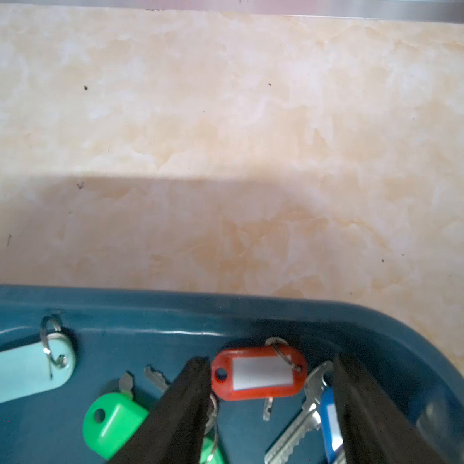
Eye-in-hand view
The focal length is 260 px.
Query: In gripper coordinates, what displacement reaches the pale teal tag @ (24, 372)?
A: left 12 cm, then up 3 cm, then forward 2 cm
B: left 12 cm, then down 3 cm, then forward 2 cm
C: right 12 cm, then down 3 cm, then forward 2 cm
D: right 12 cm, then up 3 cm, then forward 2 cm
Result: B
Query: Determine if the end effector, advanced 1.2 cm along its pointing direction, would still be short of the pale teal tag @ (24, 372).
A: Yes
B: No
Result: A
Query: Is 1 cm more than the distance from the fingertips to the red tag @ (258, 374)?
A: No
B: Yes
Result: A
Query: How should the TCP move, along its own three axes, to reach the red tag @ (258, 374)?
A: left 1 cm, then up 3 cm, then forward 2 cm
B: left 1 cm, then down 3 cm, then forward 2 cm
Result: B
